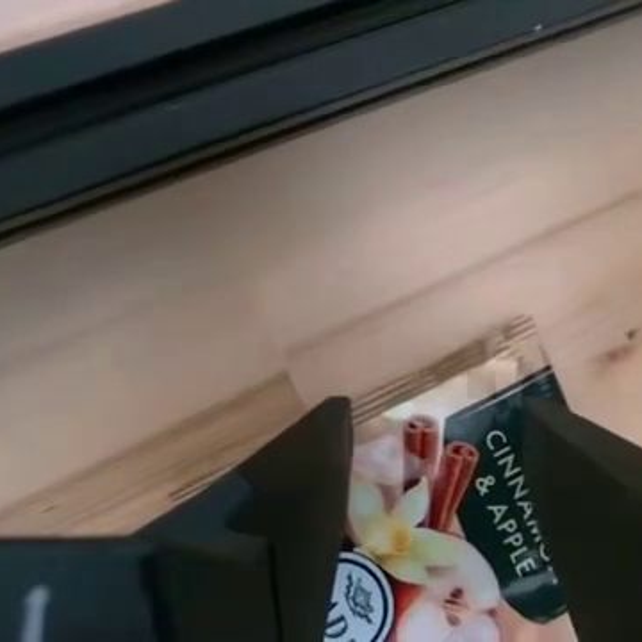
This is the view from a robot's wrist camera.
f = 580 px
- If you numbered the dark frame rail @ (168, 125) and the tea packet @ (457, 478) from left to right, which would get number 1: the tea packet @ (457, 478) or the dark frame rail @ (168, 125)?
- The dark frame rail
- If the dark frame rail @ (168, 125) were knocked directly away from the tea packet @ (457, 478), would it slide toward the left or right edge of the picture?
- Left
